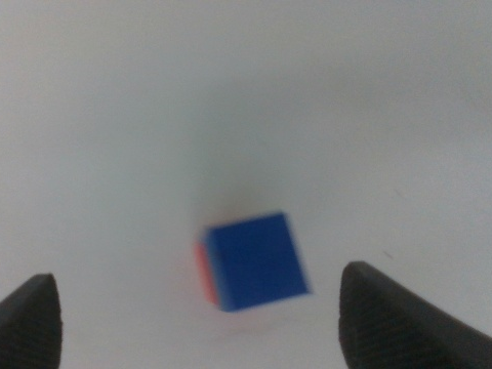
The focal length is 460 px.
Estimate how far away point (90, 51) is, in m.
0.443
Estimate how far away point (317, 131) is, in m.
0.443
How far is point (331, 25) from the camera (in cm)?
47.1
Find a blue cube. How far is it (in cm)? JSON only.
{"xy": [254, 265], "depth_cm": 26.4}
